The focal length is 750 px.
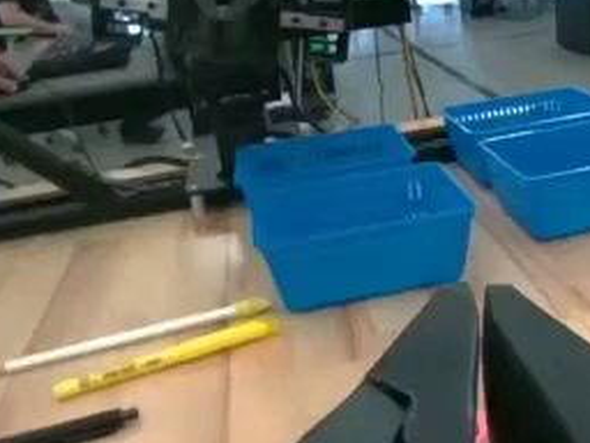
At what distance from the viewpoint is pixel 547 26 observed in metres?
5.555

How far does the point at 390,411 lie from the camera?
0.068m

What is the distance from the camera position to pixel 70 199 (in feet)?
2.584

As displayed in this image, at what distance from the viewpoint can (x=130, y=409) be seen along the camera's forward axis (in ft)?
1.437

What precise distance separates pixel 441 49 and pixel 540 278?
4749mm

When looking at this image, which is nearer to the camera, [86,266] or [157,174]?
[86,266]

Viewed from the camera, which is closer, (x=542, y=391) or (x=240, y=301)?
(x=542, y=391)

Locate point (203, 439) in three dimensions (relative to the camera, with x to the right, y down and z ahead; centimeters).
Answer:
(-4.6, 11.4, 41.2)

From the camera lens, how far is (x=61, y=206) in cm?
76.6

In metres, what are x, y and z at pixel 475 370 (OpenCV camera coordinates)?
(0.019, 0.016, 0.079)

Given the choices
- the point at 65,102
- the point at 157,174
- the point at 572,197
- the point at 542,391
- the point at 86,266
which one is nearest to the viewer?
the point at 542,391

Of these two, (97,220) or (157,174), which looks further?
(157,174)

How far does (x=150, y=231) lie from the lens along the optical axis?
28.32 inches

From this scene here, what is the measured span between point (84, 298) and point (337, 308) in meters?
0.206

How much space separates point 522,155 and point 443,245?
0.167 m

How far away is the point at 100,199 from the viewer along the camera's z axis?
0.755 m

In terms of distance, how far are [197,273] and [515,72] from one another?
441.5 centimetres

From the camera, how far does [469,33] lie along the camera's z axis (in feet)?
17.468

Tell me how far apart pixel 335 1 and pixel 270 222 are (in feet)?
0.584

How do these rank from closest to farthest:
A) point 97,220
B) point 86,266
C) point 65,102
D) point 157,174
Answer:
point 86,266 < point 97,220 < point 157,174 < point 65,102

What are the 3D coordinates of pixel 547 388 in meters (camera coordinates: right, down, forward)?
(0.025, 0.017, 0.072)

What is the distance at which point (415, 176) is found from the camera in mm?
613

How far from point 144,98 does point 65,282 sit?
58.0cm
